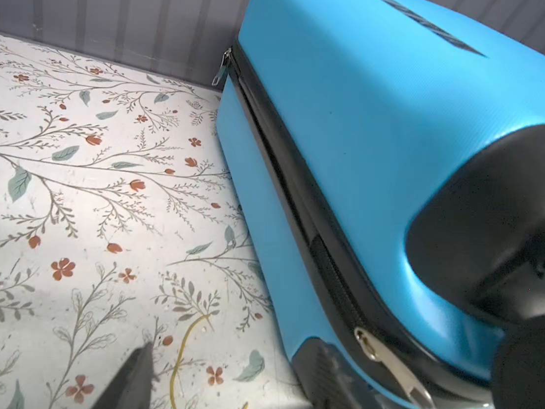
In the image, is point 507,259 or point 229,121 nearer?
point 507,259

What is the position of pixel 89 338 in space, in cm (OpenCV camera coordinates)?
(-12.0, 8.1, 20.9)

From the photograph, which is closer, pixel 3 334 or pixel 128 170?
pixel 3 334

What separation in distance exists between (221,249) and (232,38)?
1.163ft

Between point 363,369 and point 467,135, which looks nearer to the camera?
point 467,135

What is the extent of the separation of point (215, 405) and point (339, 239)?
12.9 centimetres

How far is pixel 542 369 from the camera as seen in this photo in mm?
117

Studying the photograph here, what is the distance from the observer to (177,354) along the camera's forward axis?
0.228 m

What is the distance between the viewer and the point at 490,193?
13.5 cm

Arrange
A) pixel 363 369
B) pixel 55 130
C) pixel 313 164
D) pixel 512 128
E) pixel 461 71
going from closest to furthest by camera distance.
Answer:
pixel 512 128, pixel 461 71, pixel 363 369, pixel 313 164, pixel 55 130

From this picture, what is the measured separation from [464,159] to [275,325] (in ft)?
0.620

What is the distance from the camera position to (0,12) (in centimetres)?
40.5

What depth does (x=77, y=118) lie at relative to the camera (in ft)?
1.119

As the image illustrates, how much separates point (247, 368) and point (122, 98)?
332mm

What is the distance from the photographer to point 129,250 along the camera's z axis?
0.263 meters

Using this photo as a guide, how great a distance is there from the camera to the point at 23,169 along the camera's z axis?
268mm

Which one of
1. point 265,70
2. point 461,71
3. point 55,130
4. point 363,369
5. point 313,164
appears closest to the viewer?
point 461,71

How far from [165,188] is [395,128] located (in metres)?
0.236

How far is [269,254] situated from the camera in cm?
27.4

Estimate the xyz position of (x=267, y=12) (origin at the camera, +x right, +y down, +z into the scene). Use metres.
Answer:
(-0.006, -0.160, 0.283)

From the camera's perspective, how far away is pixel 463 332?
15.7cm

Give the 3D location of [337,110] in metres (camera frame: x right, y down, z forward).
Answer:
(0.037, -0.052, 0.196)

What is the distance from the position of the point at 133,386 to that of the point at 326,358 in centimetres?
4.8
